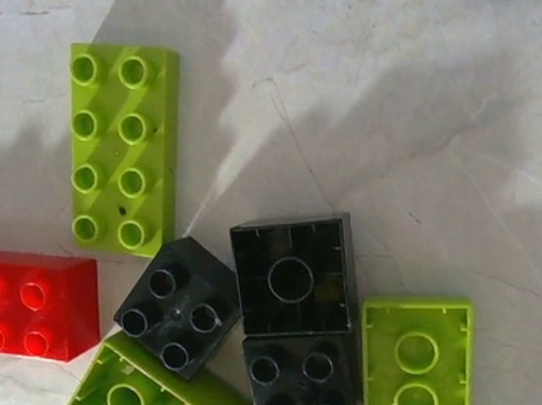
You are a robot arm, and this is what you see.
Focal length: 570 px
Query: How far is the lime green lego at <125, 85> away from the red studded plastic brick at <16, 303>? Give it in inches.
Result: 3.1 inches or so.
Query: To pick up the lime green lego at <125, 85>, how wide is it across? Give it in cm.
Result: Looks like 3.2 centimetres.
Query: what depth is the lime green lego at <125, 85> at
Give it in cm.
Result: It's roughly 16.5 centimetres from the lens.
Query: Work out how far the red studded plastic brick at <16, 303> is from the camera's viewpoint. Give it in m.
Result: The depth is 0.182 metres.
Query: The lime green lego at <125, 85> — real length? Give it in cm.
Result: Best guess, 6.2 centimetres.
